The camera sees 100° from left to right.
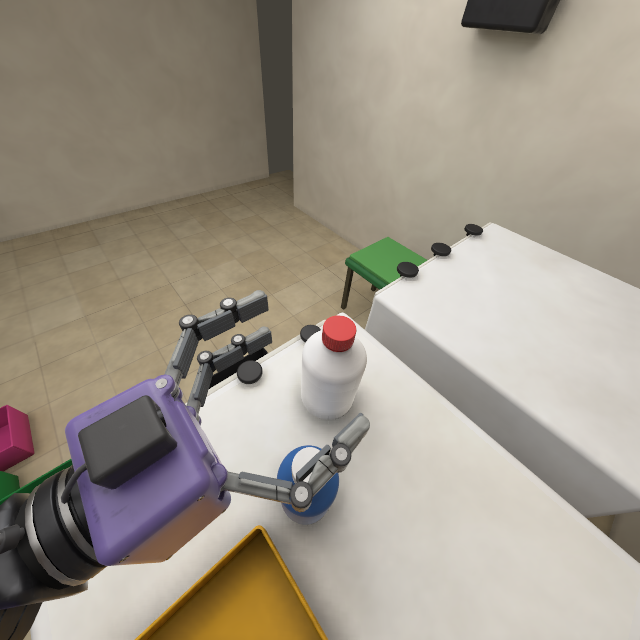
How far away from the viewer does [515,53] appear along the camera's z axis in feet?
4.23

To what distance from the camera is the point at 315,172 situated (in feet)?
8.87

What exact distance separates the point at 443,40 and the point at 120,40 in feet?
8.27

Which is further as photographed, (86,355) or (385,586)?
(86,355)

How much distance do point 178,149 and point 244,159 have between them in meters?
0.79

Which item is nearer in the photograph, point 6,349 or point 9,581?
point 9,581

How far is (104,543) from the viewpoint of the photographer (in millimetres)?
128

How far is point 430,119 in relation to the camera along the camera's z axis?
169.7 centimetres

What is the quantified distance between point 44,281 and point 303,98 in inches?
104.85

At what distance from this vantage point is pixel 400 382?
1.937 feet

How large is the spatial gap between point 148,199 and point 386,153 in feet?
8.51

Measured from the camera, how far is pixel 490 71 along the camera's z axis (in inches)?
54.52

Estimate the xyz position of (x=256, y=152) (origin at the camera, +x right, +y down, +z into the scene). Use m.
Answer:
(-0.818, -2.157, 3.439)

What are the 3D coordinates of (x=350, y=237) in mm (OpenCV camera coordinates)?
(314, -849, 2747)

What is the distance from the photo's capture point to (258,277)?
233.5 centimetres

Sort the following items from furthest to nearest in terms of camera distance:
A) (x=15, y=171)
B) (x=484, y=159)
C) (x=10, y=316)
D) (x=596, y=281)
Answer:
(x=15, y=171) → (x=10, y=316) → (x=484, y=159) → (x=596, y=281)

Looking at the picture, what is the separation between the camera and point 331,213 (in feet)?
9.19

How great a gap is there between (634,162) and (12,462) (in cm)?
317.1

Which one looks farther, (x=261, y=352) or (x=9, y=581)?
(x=261, y=352)

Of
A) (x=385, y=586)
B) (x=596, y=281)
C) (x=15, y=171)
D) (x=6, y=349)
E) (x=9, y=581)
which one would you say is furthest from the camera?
(x=15, y=171)

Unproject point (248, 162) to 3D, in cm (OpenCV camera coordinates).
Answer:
(-92.3, -203.4, 345.0)

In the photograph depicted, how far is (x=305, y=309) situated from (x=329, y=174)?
140.7 centimetres

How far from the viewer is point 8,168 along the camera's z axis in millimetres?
2198
